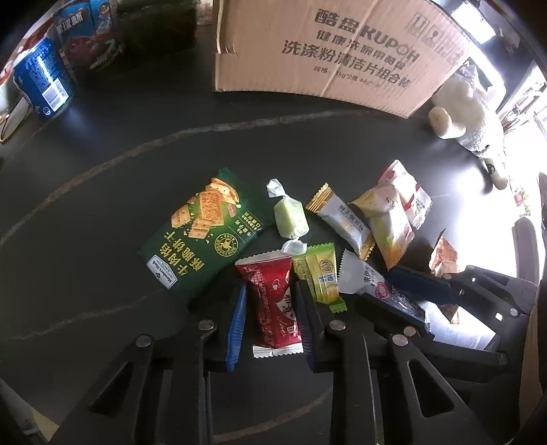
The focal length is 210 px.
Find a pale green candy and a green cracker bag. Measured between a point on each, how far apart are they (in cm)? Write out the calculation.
Pale green candy: at (291, 219), depth ≈ 13.3 cm
Green cracker bag: at (205, 229), depth ≈ 12.2 cm
Offset across the image ≈ 5.2 cm
Depth offset = 13.3 - 12.2 = 1.1 cm
Straight-line distance = √(offset across the image² + depth offset²) = √(5.2² + 1.1²) = 5.3 cm
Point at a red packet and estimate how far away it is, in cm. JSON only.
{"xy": [274, 301], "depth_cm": 11.4}
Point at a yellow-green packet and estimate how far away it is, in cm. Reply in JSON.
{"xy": [321, 277], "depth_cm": 12.9}
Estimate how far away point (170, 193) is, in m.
0.133
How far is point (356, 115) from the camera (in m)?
0.185
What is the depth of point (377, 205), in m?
0.135
